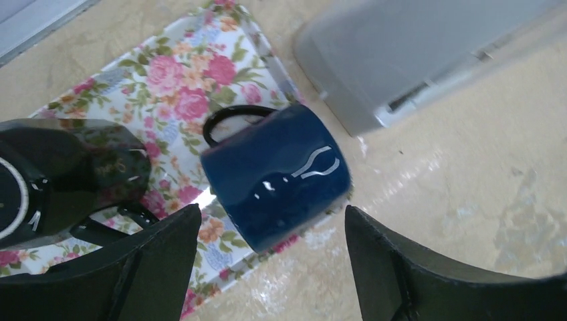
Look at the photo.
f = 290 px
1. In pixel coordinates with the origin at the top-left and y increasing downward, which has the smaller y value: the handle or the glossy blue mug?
the handle
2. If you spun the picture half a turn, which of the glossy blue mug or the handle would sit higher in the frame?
the glossy blue mug
